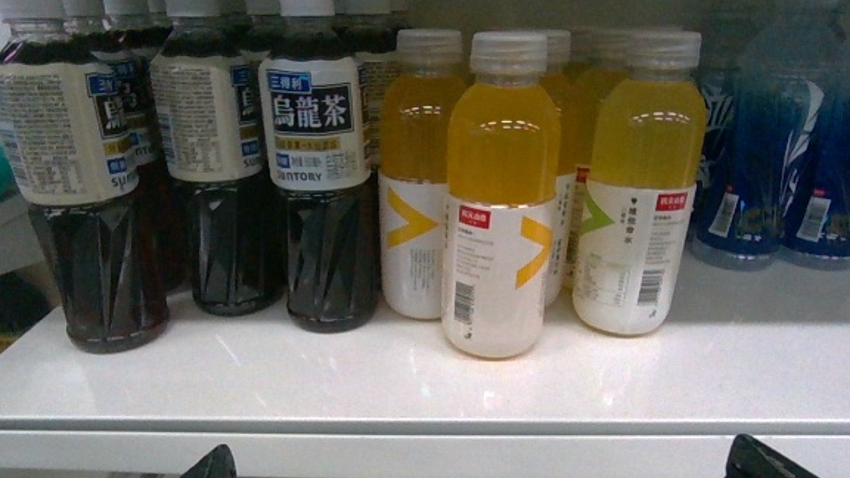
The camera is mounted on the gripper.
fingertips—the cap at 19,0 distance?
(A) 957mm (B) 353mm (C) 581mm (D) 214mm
(B) 353mm

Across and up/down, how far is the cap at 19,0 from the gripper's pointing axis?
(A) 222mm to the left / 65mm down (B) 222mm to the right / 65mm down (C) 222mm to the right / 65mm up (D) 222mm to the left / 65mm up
(D) 222mm to the left / 65mm up

